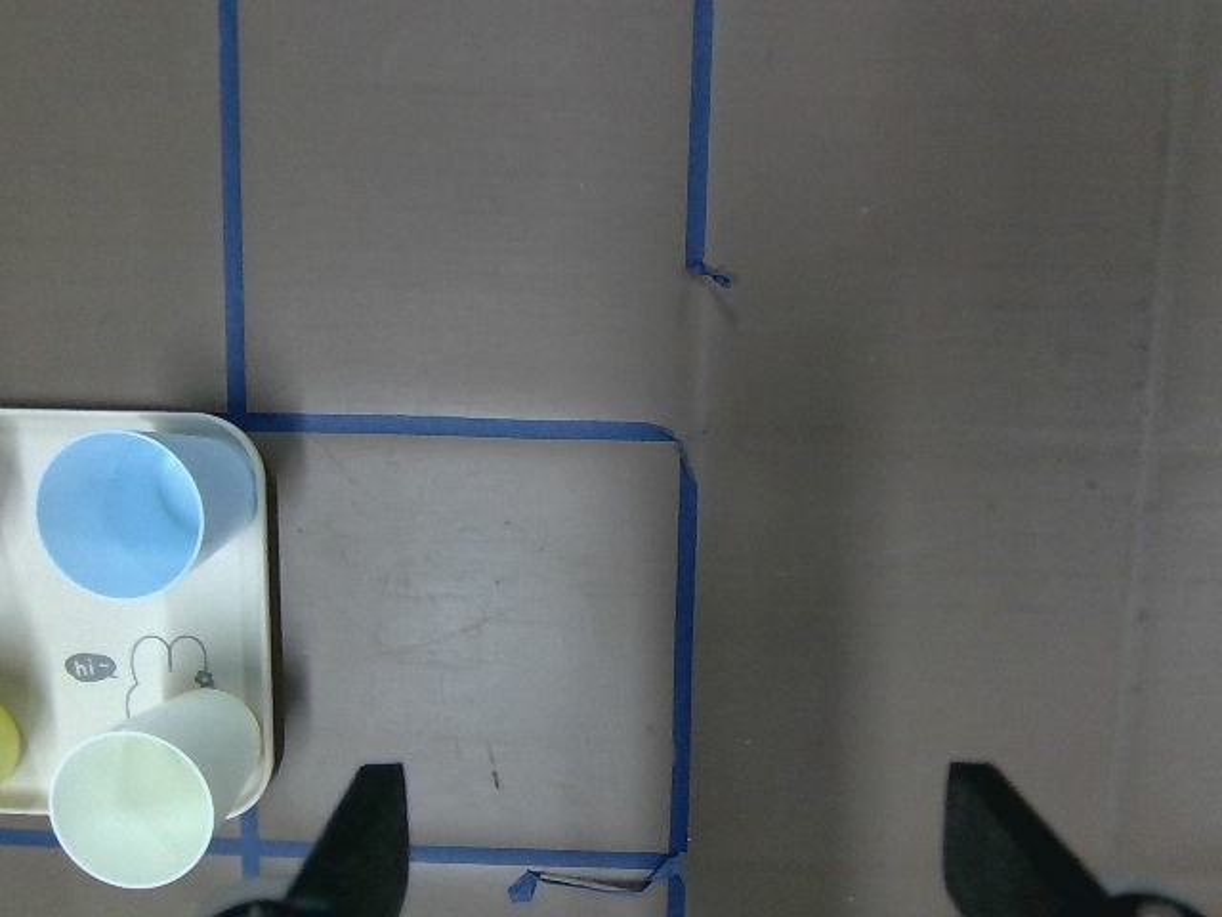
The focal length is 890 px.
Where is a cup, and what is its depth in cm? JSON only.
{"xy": [142, 793], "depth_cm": 46.9}
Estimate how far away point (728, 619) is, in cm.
48.0
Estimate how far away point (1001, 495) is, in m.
0.470
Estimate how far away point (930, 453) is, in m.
0.468
